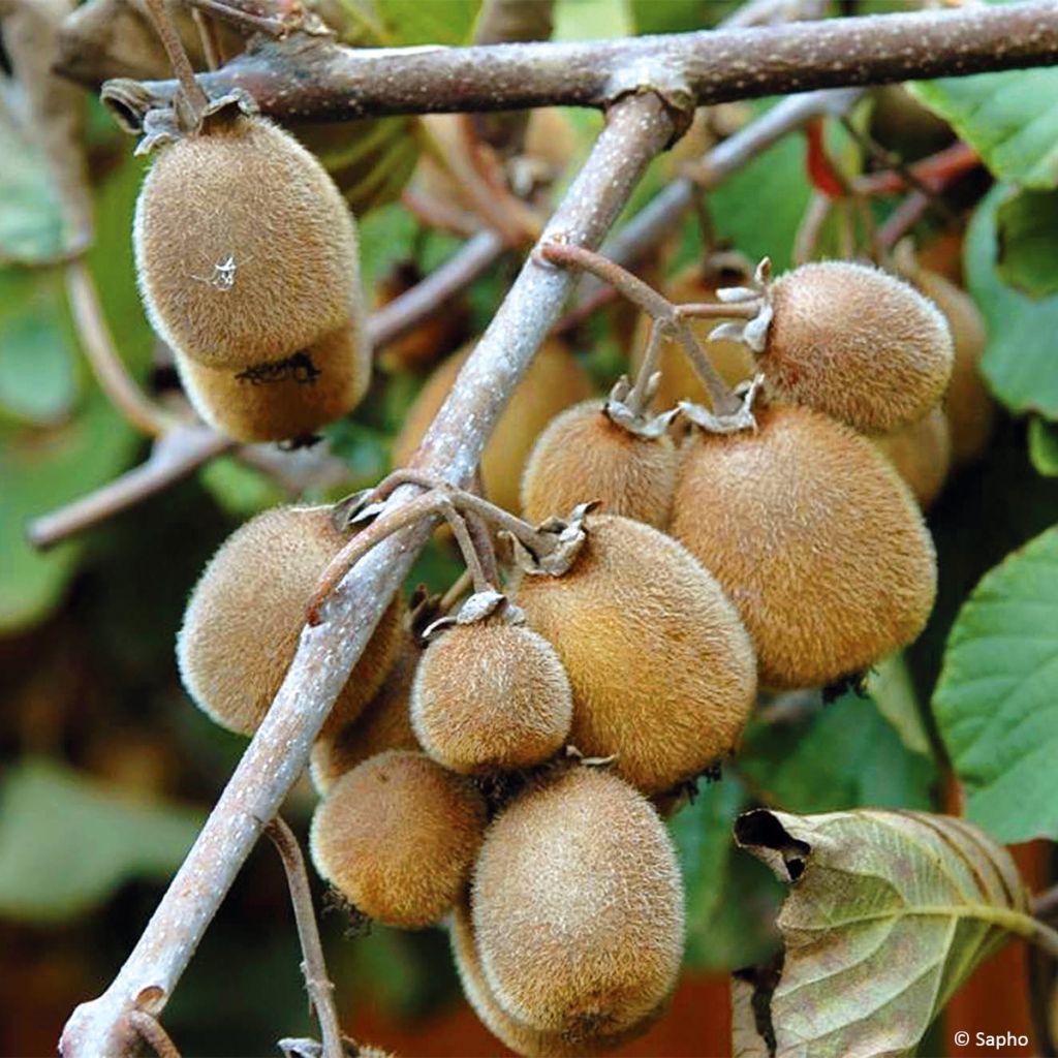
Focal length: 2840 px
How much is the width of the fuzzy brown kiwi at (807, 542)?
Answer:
2in
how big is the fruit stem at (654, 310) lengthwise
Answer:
2in
